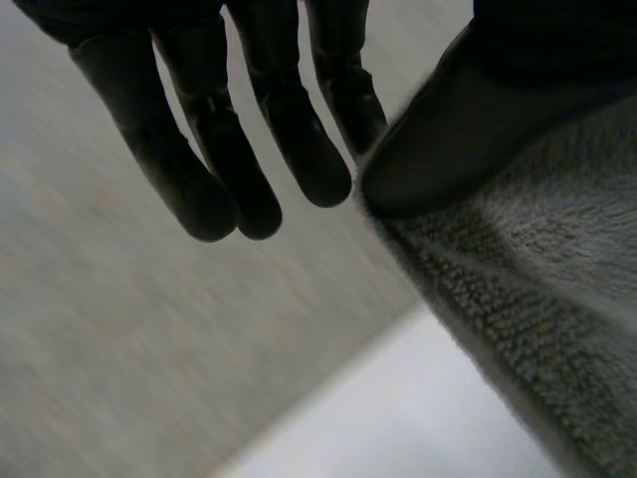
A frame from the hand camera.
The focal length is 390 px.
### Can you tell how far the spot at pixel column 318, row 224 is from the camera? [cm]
approx. 58.7 cm

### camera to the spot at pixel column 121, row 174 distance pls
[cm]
approx. 52.3 cm

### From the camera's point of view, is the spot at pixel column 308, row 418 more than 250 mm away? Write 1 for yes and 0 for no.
1

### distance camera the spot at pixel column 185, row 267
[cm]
approx. 54.4 cm

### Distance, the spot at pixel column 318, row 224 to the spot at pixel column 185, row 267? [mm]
approx. 200 mm

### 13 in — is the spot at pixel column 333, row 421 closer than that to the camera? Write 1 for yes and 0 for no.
0

